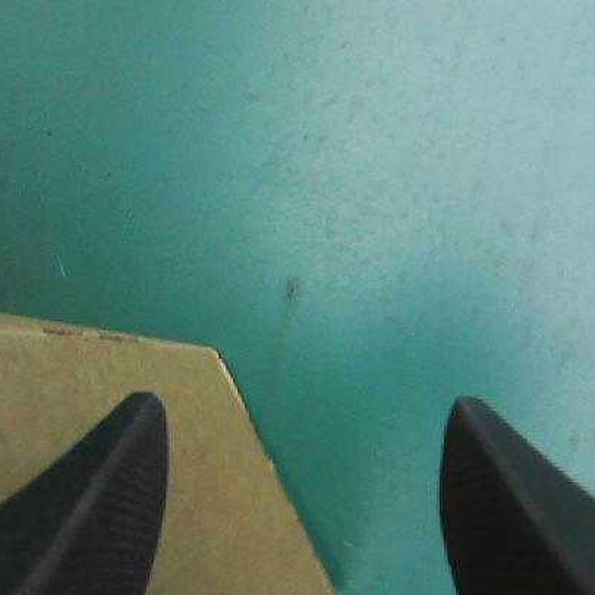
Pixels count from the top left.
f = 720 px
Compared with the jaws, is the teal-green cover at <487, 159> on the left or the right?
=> Pretty sure it's right.
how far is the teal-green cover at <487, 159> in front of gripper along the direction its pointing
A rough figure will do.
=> Approximately 6 inches.
